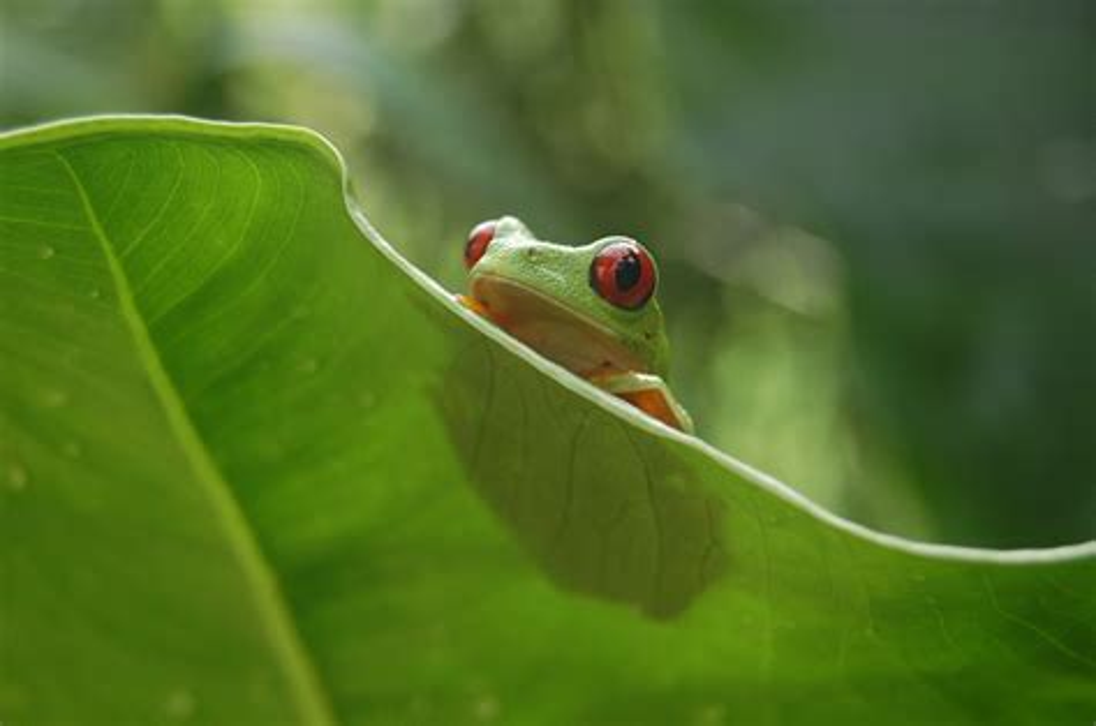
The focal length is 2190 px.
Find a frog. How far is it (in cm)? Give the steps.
Position in the image: (579, 308)
Edge pixels: (470, 232), (692, 424)
Size in the image = √((692 − 470)² + (424 − 232)²) = 294 px
Real size ≈ 3.0 cm
Distance = focal length × real size / size in the image = 2190 × 3.0 / 294 = 22.3 cm
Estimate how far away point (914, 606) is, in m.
0.16
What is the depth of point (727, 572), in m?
0.16
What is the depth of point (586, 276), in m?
0.22
